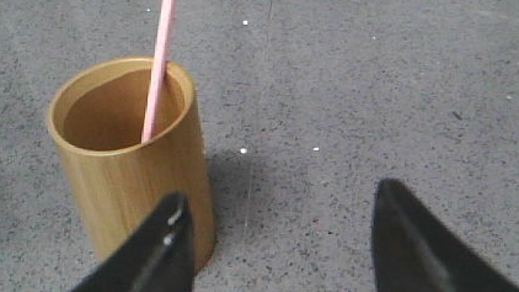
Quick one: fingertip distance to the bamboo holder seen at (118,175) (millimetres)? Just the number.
211
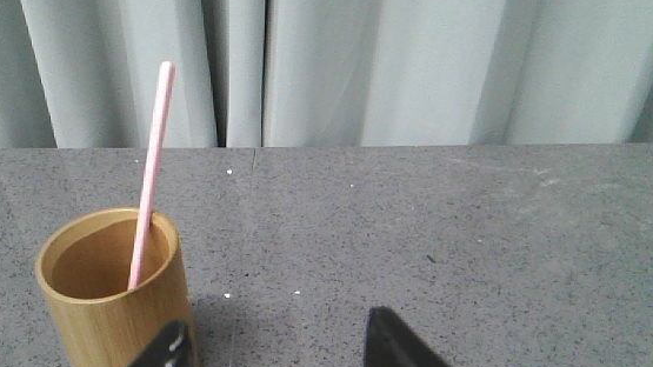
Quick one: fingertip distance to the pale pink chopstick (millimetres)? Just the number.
263
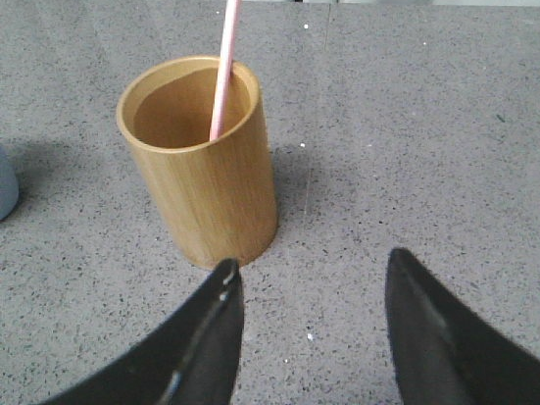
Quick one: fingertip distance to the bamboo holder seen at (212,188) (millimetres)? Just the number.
164
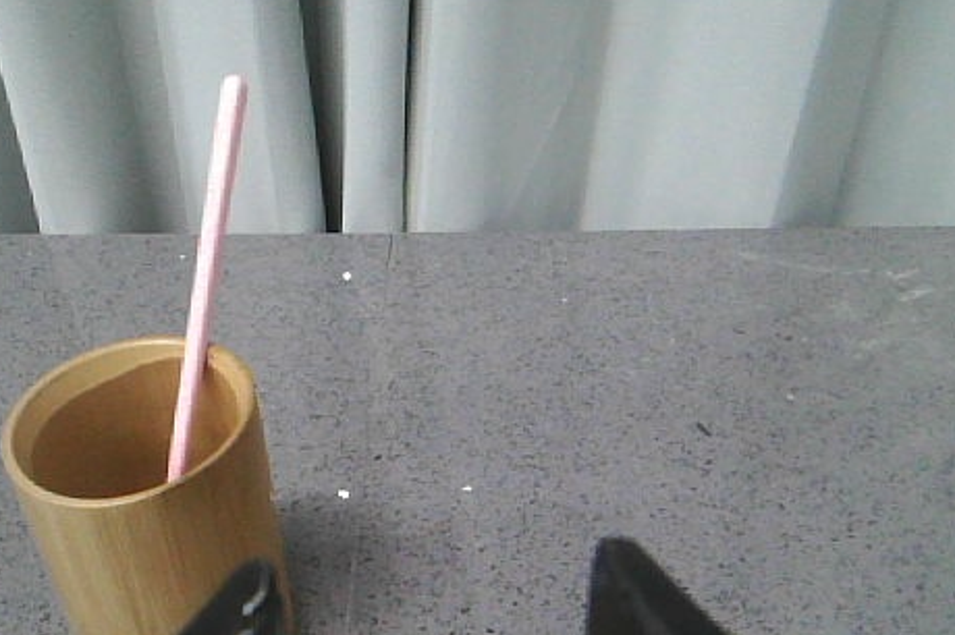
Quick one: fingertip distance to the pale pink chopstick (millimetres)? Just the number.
260
